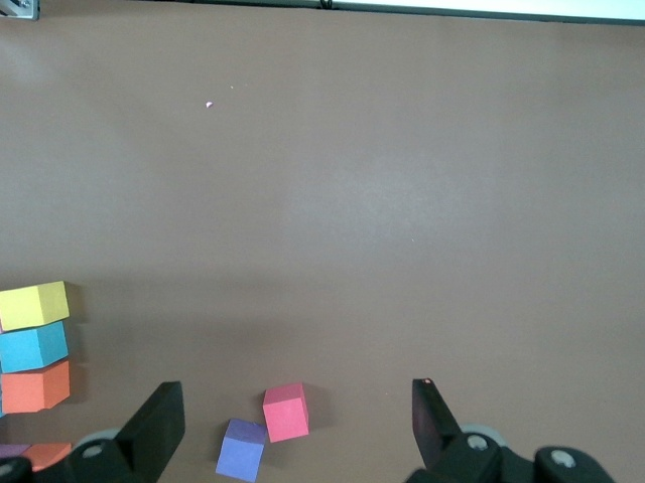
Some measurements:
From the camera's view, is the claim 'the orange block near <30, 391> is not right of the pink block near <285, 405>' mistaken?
No

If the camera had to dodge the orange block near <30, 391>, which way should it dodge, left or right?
Right

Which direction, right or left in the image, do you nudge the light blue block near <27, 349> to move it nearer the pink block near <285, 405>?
Right

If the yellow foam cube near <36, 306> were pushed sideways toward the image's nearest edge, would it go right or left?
Left

